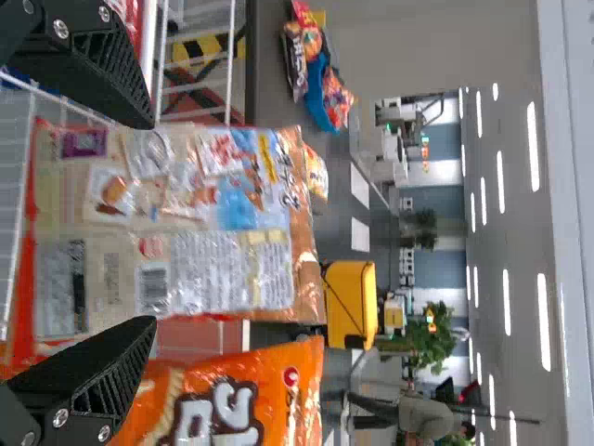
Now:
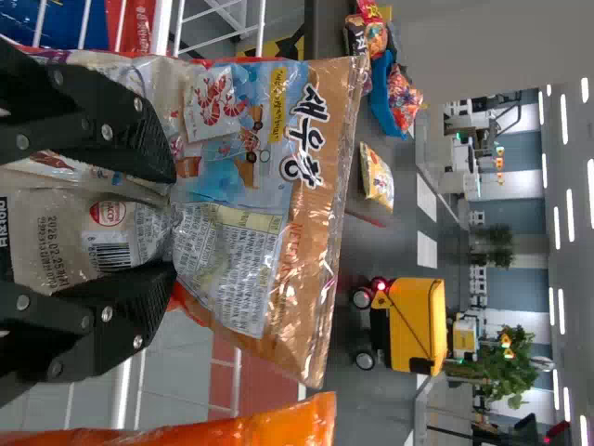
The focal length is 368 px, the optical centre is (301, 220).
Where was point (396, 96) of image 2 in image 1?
[330, 96]
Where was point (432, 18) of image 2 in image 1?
[361, 25]
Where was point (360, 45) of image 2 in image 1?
[297, 50]
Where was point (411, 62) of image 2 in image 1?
[344, 63]
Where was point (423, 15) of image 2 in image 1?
[354, 22]
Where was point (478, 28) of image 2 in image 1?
[401, 37]
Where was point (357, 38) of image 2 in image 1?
[295, 44]
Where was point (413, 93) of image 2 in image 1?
[345, 94]
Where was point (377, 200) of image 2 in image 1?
[313, 191]
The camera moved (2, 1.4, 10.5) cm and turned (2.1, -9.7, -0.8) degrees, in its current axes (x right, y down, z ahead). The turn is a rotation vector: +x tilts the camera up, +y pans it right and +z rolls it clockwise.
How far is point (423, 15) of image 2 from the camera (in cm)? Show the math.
Same point in image 1: (354, 22)
Lens distortion: small
Corrected for the turn = (354, 22) rotated by (-2.1, 9.7, 0.8) degrees = (421, 33)
Disparity in y = 33 - 15 = 18 px
Pixels from centre = 33 - 220 = -187 px
Depth = (focal length · move down - pixels from centre · move ahead) / disparity = (368 · 1.4 - (-187) · 10.5) / 18 = (515.2 - (-1963.5)) / 18 = 2478.7 / 18 = 137.7 cm
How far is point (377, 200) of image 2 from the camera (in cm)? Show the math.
Same point in image 1: (313, 191)
Lens distortion: small
Corrected for the turn = (313, 191) rotated by (-2.1, 9.7, 0.8) degrees = (377, 205)
Disparity in y = 205 - 200 = 5 px, too small to triangulate
Estimated depth ≈ 125.0 cm
